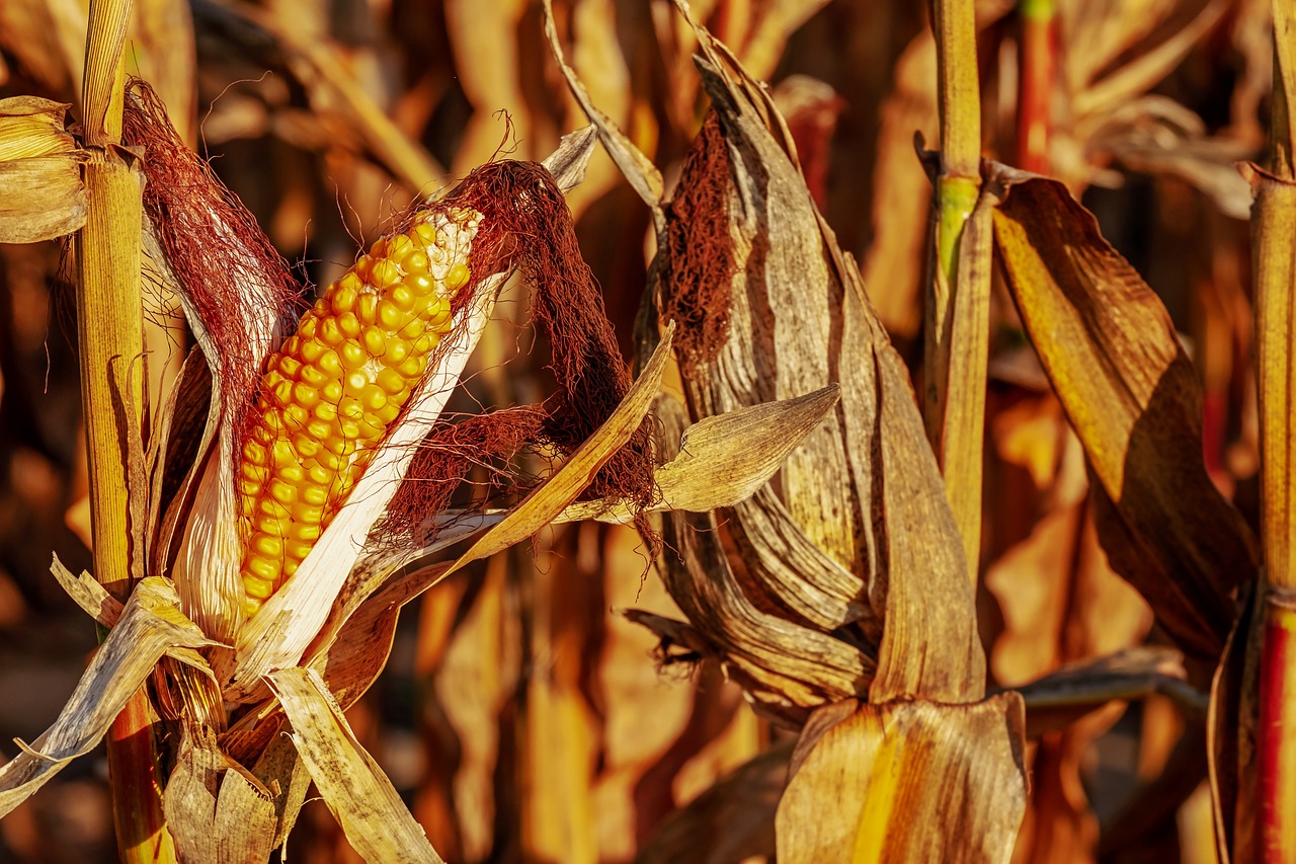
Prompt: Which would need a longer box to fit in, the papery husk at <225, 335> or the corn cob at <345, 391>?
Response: Probably the papery husk.

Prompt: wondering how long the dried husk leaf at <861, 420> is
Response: Maybe 28.7cm.

